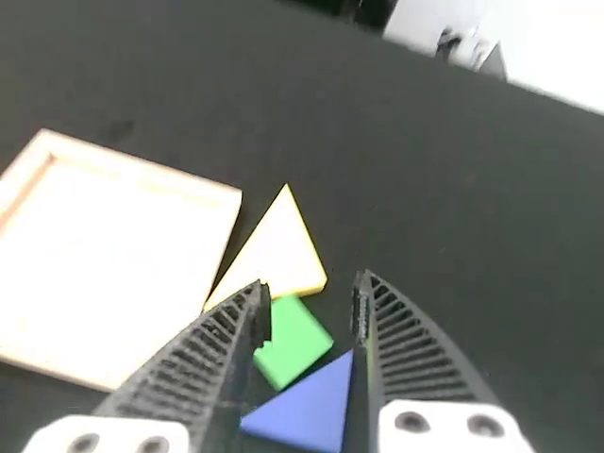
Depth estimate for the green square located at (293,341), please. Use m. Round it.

0.22

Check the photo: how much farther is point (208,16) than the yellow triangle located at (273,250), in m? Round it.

0.11

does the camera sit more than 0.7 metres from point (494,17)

Yes.

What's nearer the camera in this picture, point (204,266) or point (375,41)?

point (204,266)

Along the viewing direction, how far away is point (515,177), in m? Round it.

0.34

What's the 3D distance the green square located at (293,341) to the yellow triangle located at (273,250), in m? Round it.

0.05

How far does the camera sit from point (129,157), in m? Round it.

0.26

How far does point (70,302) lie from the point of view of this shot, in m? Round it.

0.21

